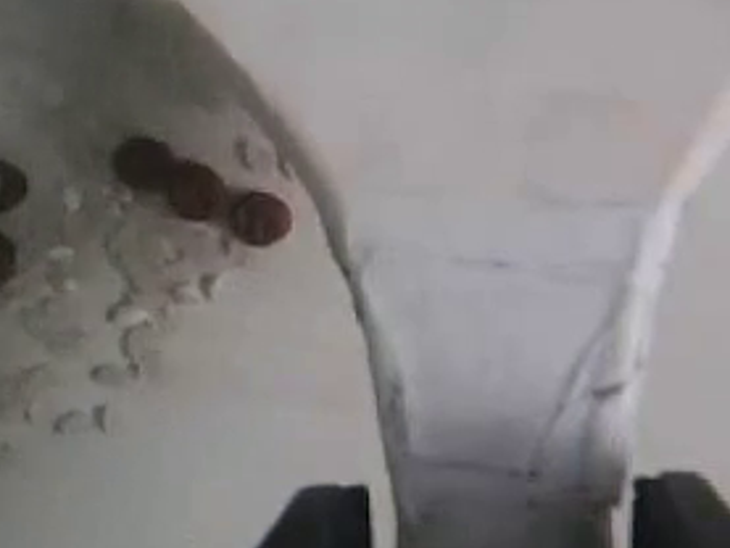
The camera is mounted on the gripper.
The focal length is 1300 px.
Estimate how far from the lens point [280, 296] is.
180 mm
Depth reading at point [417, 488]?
110 mm
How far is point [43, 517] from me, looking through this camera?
189 mm
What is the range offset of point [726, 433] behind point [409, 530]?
74 mm
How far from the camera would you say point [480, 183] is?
110 mm
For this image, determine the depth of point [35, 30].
170 mm
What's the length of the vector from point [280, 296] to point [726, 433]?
67 mm
